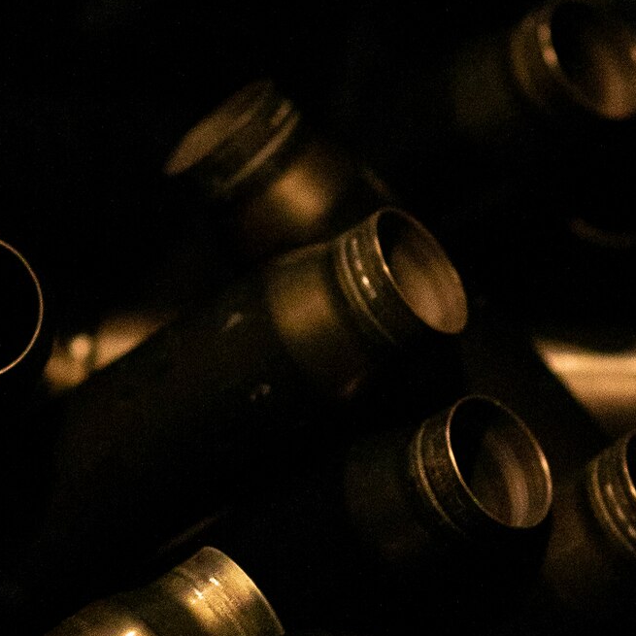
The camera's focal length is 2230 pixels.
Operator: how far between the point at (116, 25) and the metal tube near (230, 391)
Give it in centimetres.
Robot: My estimate is 12.3 centimetres.
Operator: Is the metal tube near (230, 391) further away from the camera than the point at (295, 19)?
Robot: No
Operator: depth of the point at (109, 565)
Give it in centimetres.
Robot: 47.0 centimetres.
